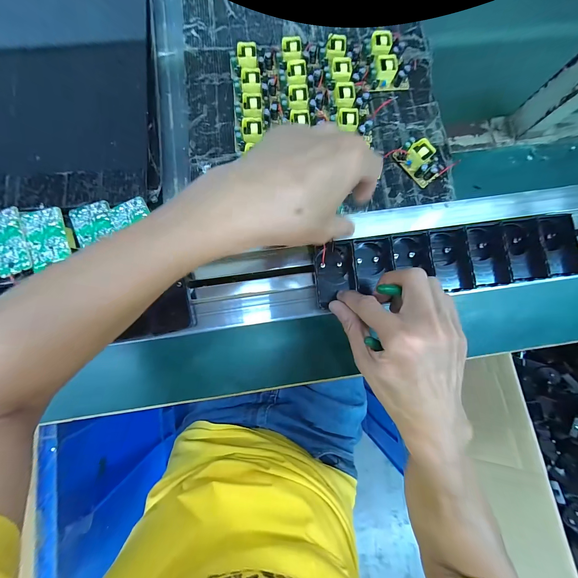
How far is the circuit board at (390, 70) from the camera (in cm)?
35.7
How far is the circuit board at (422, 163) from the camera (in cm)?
34.1
